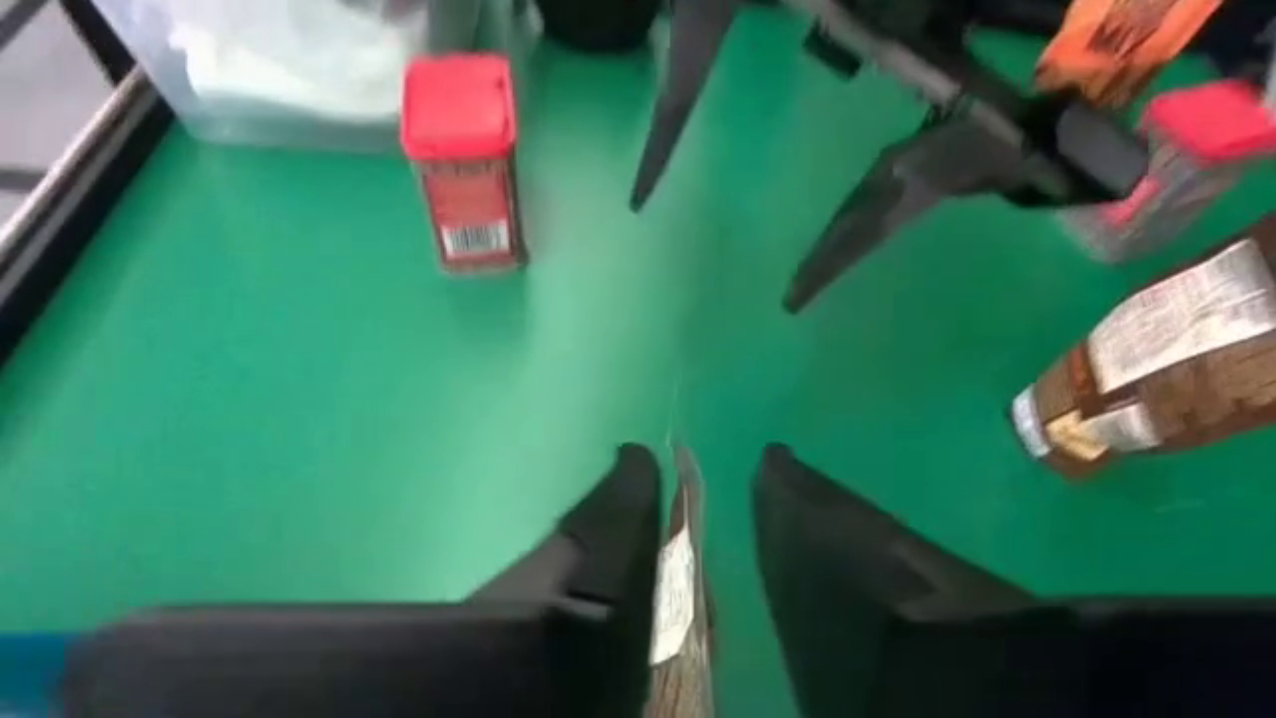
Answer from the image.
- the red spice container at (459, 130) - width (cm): 4.2
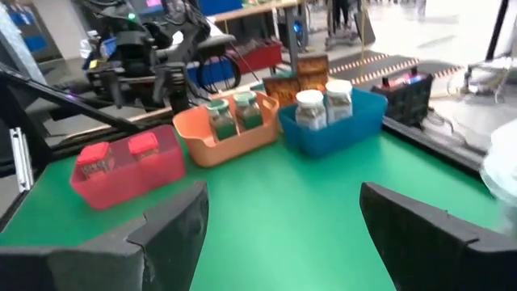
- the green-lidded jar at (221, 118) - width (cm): 4.1
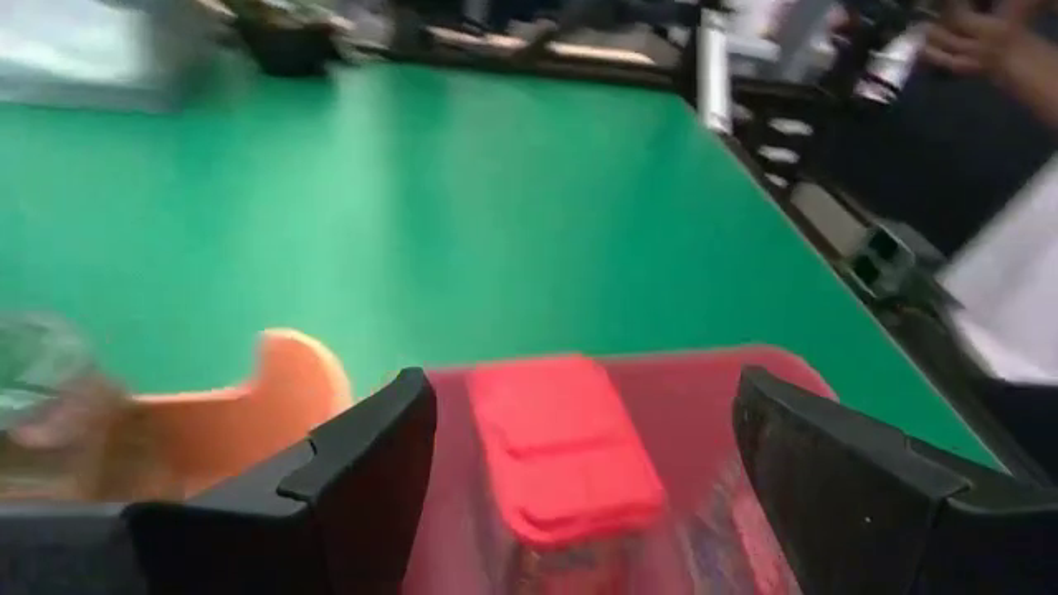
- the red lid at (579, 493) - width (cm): 5.1
